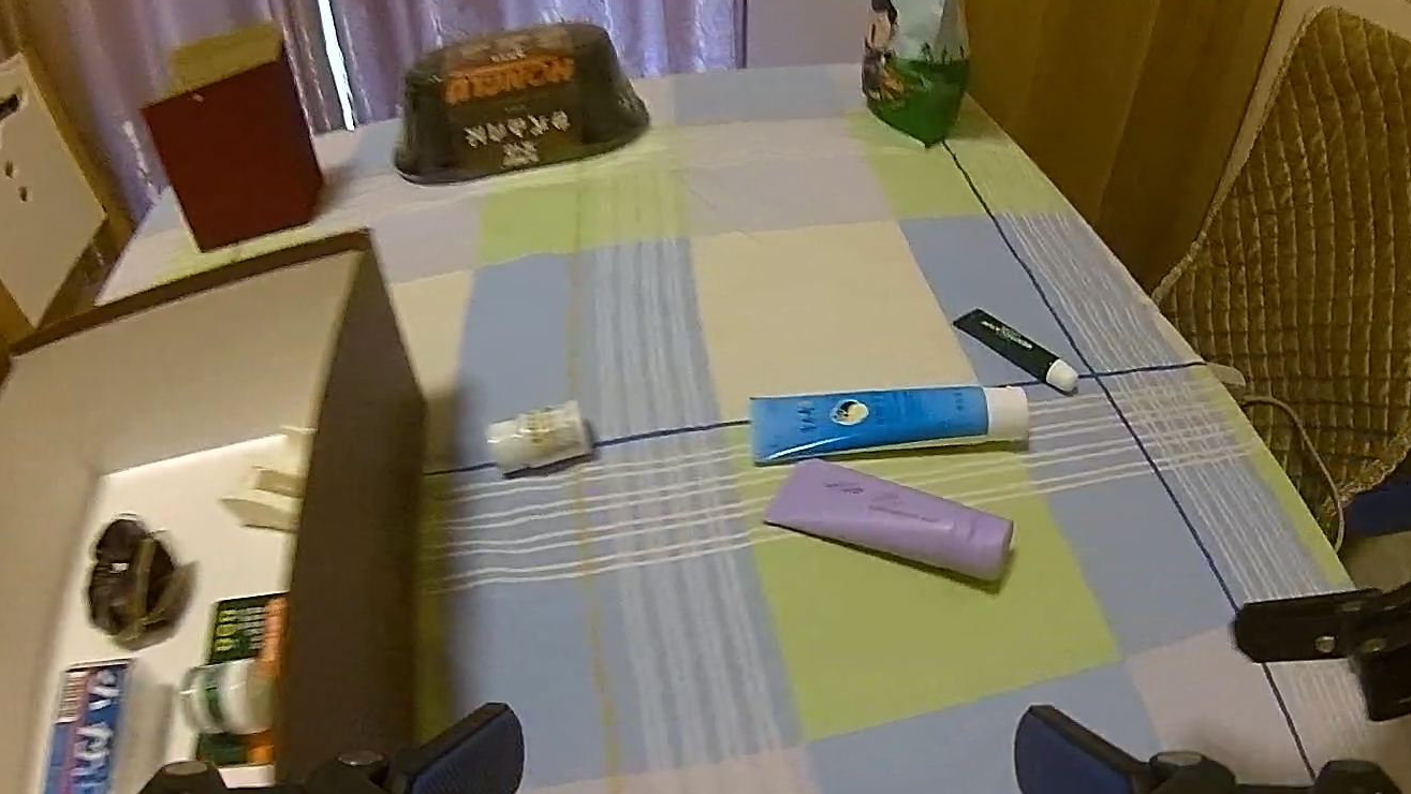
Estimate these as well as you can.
| the purple tube located at (821, 499) - width | 3.1 cm |
| dist the small white bottle located at (541, 436) to the brown box located at (231, 136) | 38.2 cm |
| straight-line distance the purple tube located at (821, 499) to the blue tube located at (839, 422) | 5.1 cm |
| the purple tube located at (821, 499) real-world length | 11.0 cm |
| the purple tube located at (821, 499) observed depth | 36.7 cm |
| closer to camera (the small white bottle located at (541, 436) vs the brown box located at (231, 136)) | the small white bottle |
